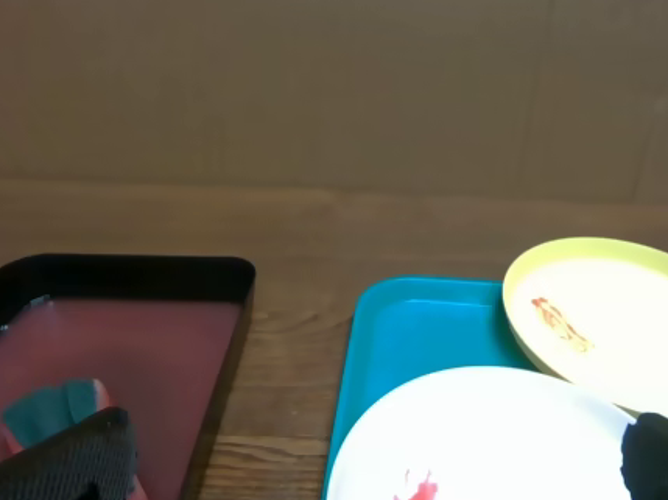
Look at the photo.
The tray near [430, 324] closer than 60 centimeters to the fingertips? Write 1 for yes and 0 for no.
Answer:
1
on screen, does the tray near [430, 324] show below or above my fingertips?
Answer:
above
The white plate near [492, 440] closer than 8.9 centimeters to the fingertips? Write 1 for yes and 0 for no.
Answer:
0
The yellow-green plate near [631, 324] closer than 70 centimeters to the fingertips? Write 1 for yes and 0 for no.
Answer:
1
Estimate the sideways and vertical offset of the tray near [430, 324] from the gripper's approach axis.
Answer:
right by 3.8 centimeters; down by 14.7 centimeters
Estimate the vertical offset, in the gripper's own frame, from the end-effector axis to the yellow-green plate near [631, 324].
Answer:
down by 14.5 centimeters
